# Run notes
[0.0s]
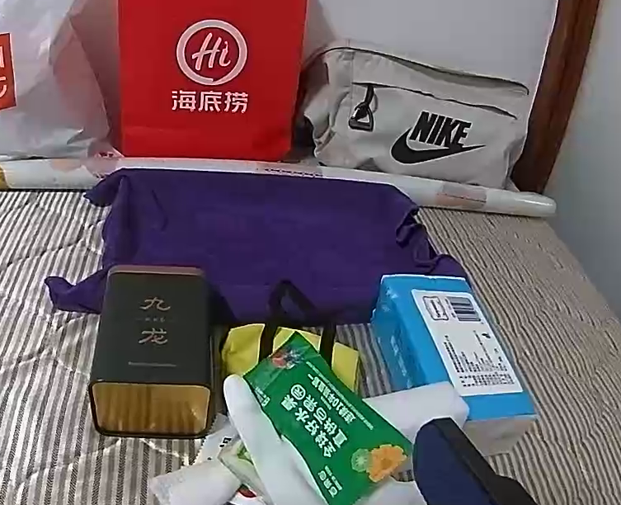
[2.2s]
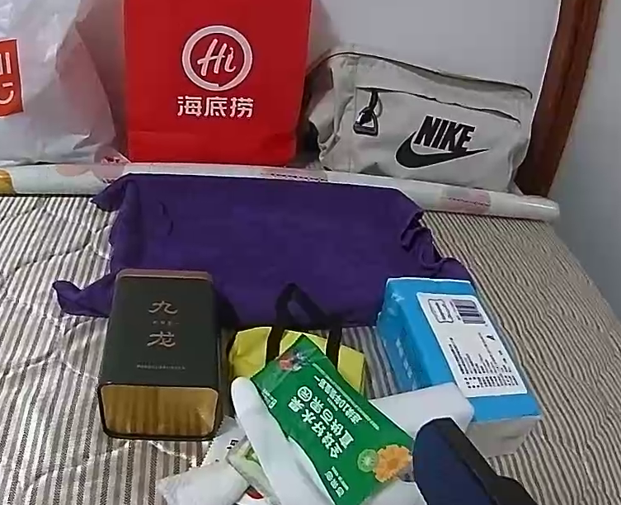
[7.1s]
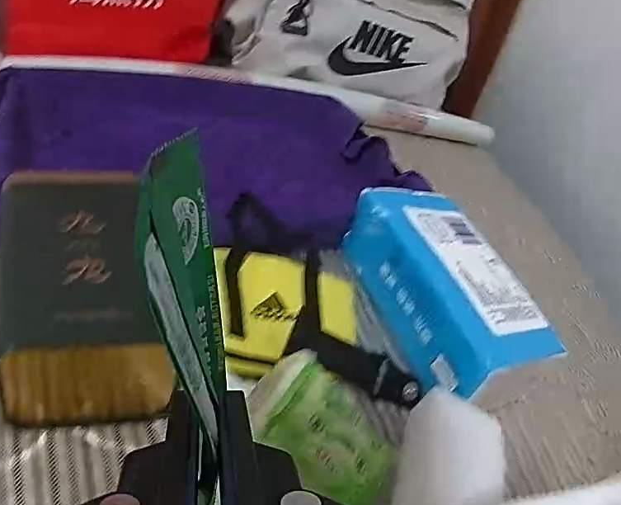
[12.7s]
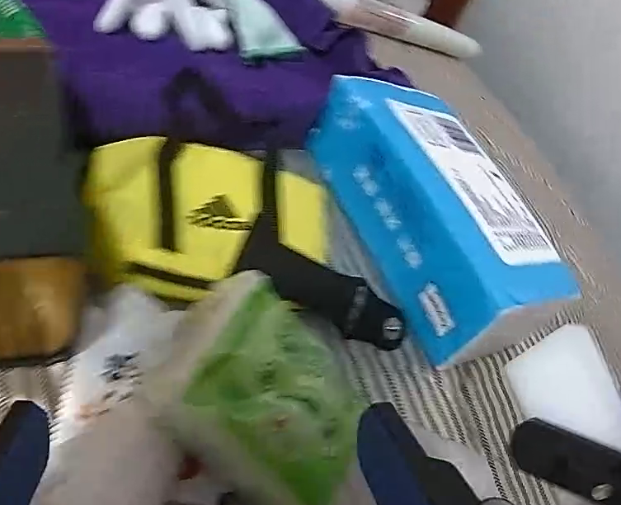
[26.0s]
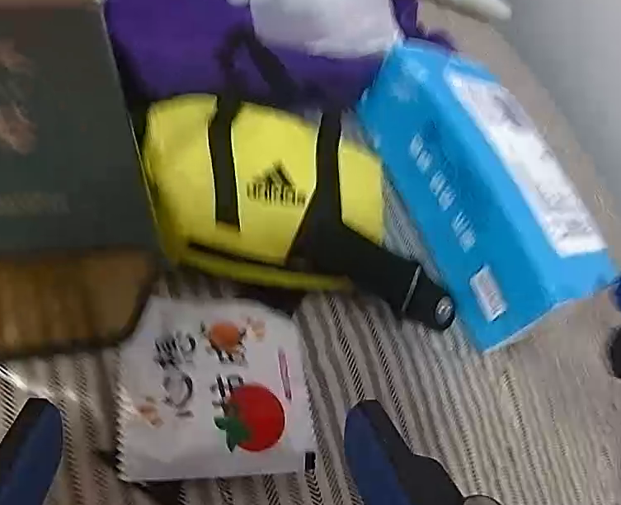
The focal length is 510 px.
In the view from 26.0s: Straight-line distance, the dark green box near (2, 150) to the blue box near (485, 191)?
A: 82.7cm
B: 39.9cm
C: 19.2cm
C
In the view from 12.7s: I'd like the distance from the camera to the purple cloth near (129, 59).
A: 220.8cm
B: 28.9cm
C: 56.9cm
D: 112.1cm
B
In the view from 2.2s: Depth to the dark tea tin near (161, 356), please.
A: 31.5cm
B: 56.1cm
A
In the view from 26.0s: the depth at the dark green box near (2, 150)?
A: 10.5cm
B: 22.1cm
A
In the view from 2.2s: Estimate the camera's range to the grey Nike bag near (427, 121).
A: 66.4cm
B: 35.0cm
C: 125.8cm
A
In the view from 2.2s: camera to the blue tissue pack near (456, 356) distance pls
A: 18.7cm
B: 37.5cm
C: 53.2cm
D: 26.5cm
B
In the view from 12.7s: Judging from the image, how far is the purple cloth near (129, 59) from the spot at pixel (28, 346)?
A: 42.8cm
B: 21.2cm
B
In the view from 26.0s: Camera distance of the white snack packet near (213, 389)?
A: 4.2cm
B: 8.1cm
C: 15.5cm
C
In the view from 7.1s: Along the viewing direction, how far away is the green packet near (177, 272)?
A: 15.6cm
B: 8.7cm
B
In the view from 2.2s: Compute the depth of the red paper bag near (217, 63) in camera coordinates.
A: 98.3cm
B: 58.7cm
B
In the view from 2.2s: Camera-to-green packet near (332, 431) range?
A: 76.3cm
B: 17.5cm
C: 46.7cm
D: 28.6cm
D
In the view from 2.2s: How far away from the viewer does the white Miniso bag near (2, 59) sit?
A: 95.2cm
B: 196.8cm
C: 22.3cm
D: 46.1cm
D
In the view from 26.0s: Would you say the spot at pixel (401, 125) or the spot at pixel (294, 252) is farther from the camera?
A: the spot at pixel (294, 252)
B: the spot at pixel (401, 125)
B
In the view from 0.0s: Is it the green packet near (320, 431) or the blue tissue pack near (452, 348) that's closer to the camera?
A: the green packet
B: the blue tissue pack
A
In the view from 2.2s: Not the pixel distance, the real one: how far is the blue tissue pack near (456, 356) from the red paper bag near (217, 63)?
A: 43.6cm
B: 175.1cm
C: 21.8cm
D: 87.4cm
A
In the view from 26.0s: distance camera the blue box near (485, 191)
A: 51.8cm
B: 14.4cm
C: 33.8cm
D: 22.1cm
D
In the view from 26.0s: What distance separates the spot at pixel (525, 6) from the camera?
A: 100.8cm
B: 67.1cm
B
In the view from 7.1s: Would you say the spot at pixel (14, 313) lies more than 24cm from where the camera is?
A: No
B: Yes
A
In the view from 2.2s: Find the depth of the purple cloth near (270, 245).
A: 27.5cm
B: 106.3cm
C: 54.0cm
C
